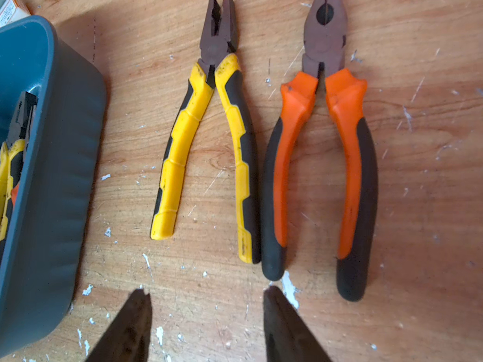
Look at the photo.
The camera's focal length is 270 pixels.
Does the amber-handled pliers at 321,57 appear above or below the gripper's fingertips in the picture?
above
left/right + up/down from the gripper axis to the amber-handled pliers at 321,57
2.5 in to the right / 2.6 in up
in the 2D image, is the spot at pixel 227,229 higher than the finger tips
yes
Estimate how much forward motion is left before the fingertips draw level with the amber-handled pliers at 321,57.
3.7 in
